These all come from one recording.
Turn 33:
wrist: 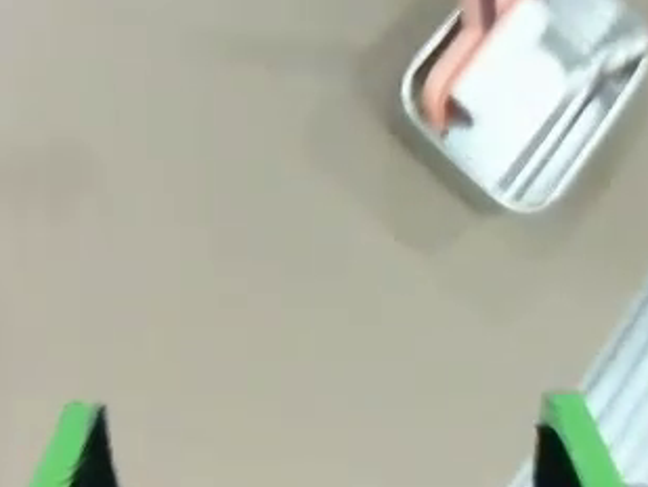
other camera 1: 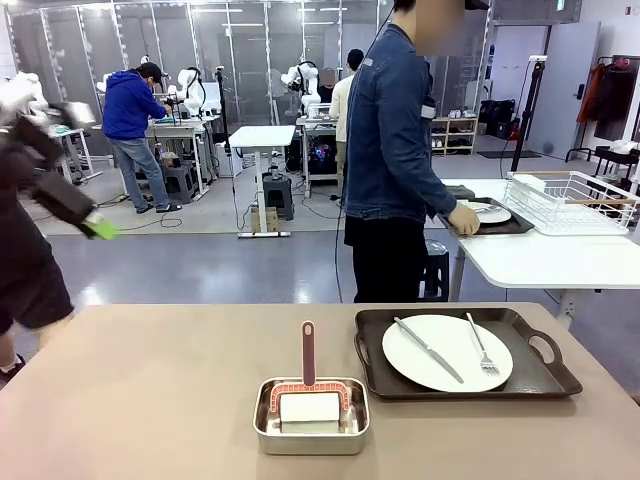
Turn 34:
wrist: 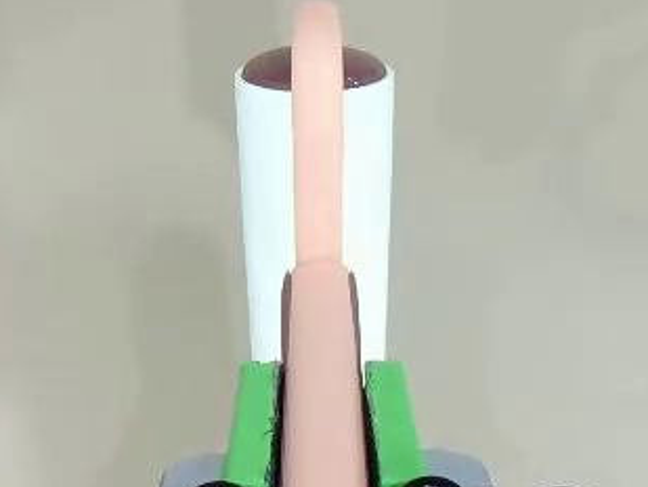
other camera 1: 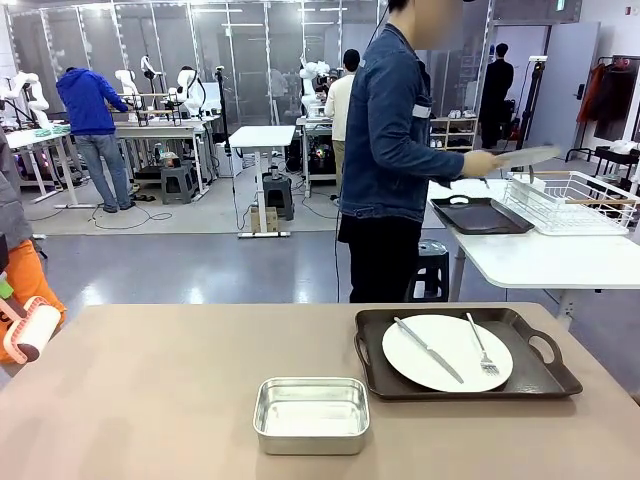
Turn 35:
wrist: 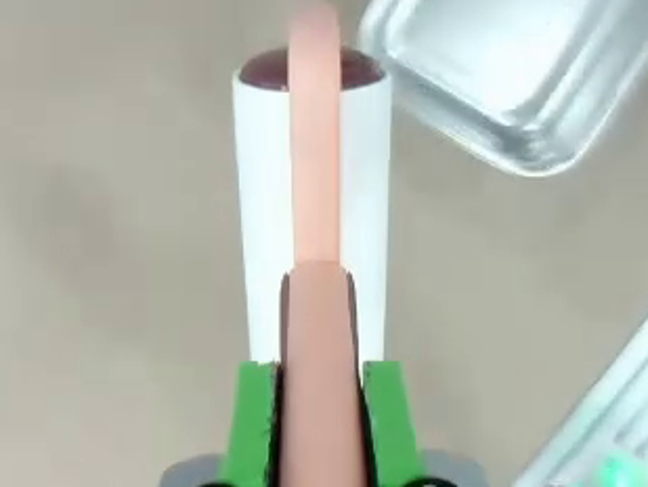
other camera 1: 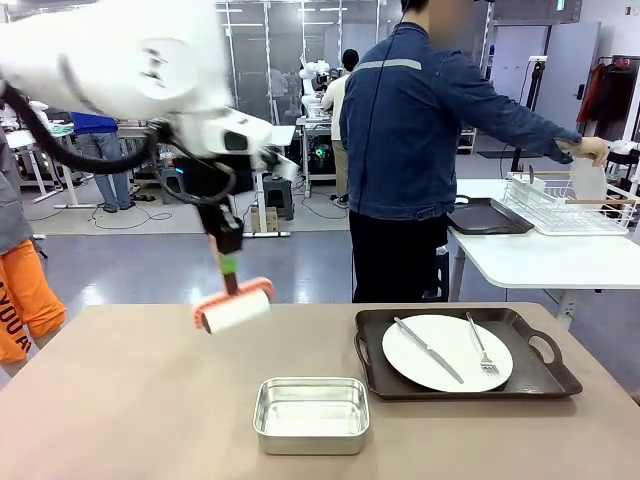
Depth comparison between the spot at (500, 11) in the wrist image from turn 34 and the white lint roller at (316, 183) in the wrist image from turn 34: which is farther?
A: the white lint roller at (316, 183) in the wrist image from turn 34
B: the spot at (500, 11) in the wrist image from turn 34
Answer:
B
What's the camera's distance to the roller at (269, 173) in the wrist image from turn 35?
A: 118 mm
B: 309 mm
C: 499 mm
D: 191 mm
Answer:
D
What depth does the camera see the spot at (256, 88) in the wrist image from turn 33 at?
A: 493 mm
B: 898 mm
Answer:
A
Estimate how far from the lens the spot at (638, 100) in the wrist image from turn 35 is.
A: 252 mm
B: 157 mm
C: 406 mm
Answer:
C
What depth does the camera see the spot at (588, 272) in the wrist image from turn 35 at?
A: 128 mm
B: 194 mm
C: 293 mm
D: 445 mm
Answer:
D
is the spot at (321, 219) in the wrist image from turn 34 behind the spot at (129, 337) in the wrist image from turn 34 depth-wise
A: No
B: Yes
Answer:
A
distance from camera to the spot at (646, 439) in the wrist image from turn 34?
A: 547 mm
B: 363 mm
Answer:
A
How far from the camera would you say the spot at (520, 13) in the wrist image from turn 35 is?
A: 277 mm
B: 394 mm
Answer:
B
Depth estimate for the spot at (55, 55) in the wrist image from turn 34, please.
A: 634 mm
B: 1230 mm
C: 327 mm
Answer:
C
